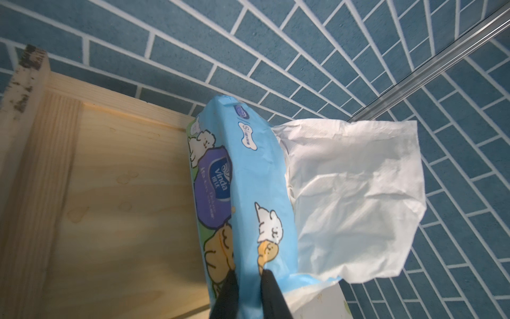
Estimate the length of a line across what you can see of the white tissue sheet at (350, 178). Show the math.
Real span ~ 12.5 cm
Opposite edges: (343, 121), (365, 281)
Apparent span = sqrt((365 - 343)**2 + (281 - 121)**2) = 162 px
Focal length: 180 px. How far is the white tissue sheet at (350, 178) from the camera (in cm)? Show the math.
Depth = focal length * real span / apparent span = 180 * 12.5 / 162 = 13.9 cm
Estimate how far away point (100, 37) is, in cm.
20.8
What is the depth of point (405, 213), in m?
0.117
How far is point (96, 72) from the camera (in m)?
0.238
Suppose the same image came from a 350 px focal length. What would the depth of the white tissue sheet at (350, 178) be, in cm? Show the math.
Depth = focal length * real span / apparent span = 350 * 12.5 / 162 = 27.0 cm
